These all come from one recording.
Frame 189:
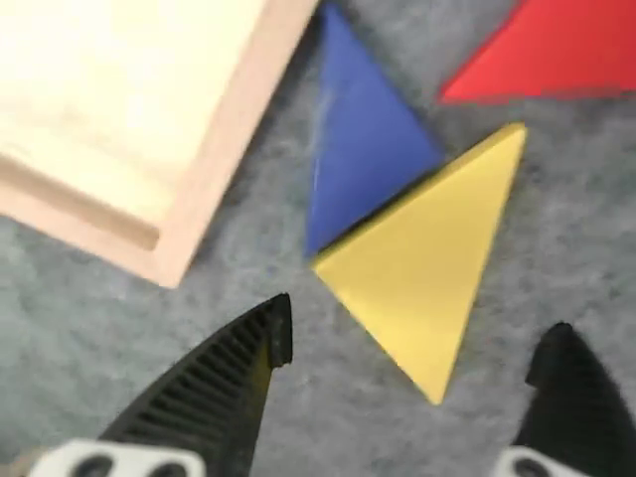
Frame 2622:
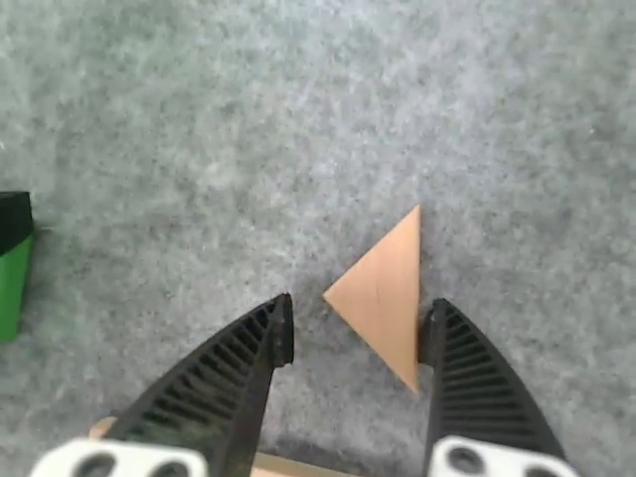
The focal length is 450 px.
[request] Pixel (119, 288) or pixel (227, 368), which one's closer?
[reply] Pixel (227, 368).
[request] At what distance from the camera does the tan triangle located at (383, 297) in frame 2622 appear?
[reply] 12.1cm.
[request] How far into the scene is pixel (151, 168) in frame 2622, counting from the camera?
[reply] 13.1cm.
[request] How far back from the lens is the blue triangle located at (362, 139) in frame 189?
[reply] 11.9cm.
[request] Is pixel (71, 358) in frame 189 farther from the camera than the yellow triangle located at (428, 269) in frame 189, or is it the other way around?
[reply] Pixel (71, 358) in frame 189.
